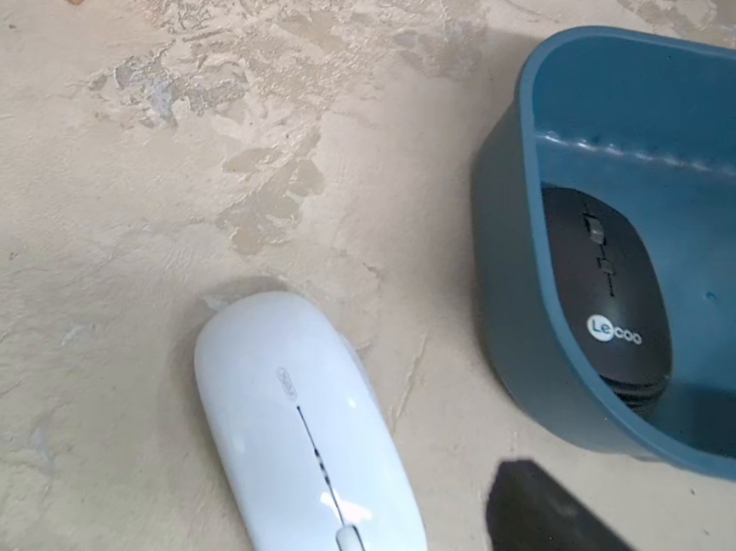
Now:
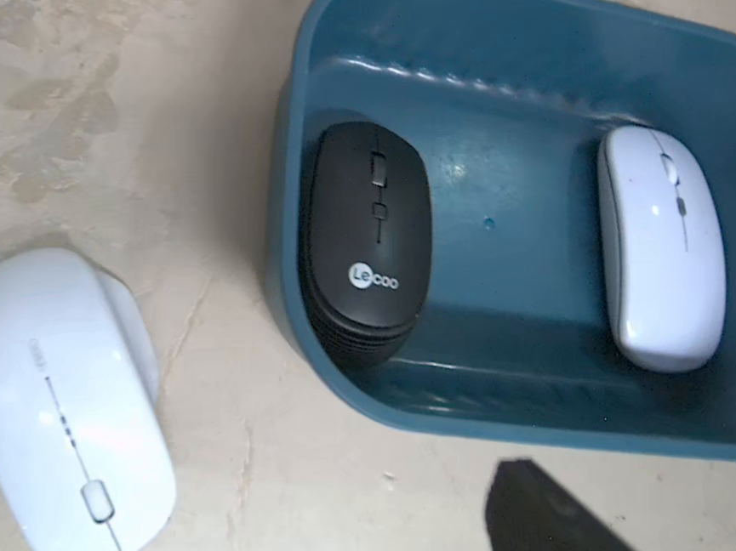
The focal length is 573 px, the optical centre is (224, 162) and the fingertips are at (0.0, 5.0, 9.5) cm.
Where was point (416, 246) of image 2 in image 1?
[649, 305]
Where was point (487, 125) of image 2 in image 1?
[687, 199]
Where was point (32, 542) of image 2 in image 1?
out of view
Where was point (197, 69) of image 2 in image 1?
[391, 142]
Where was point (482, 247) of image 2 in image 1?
[708, 321]
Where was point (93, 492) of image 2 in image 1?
[348, 540]
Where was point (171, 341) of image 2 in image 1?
[393, 398]
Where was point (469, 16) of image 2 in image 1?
[667, 87]
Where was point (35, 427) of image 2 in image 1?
[288, 460]
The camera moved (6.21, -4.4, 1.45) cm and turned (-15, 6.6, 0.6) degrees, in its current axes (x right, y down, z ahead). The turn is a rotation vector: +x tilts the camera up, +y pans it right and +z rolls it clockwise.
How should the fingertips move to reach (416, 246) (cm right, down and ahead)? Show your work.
Match in image 1: (649, 305)
Lens distortion: small
Corrected for the turn = (649, 305) rotated by (15, -6.6, -0.6) degrees = (545, 144)
Parallax in x = 545 − 416 = 129 px
Pixels from centre = 545 − 224 = 321 px
Depth = (focal length × move right − pixels from centre × move ahead) ÷ parallax = (573 × 6.21 − 321 × 1.45) ÷ 129 = (3558.33 − 465.45) ÷ 129 = 3092.88 ÷ 129 = 24.0 cm
Right of the camera ≈ 8.1 cm
Down from the camera ≈ 3.3 cm
From the fingertips = (right, down, depth) − fingertips = (8.1, 3.3, 24.0) − (0.0, 5.0, 9.5) = (8.1, -1.7, 14.5) cm
Between the fingers? no
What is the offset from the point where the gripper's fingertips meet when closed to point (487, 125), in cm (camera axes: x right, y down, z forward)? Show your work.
Match in image 1: (687, 199)
Lens distortion: small
Corrected for the turn = (687, 199) rotated by (15, -6.6, -0.6) degrees = (593, 46)
Parallax in x = 593 − 487 = 106 px
Pixels from centre = 593 − 224 = 369 px
Depth = (focal length × move right − pixels from centre × move ahead) ÷ parallax = (573 × 6.21 − 369 × 1.45) ÷ 106 = (3558.33 − 535.05) ÷ 106 = 3023.28 ÷ 106 = 28.5 cm
Right of the camera ≈ 13.2 cm
Down from the camera ≈ -1.7 cm
From the fingertips = (right, down, depth) − fingertips = (13.2, -1.7, 28.5) − (0.0, 5.0, 9.5) = (13.2, -6.7, 19.0) cm
Between the fingers? no
